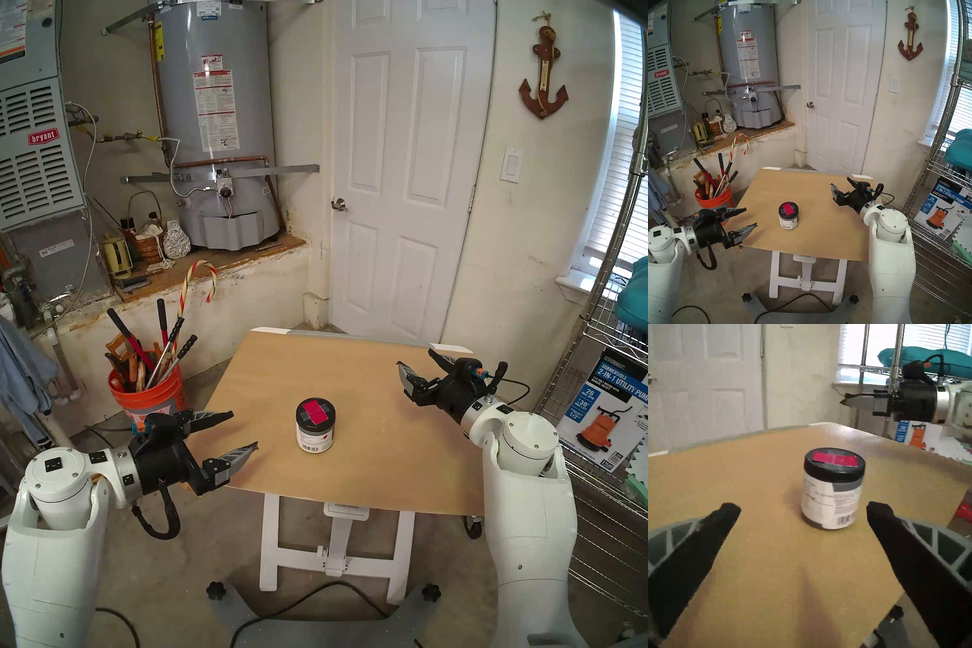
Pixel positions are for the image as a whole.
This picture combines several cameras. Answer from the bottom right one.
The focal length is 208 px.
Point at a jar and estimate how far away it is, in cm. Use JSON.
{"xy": [832, 492], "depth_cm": 22.3}
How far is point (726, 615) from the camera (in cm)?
14.7
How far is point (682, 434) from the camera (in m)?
1.331
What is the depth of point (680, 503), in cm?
27.4
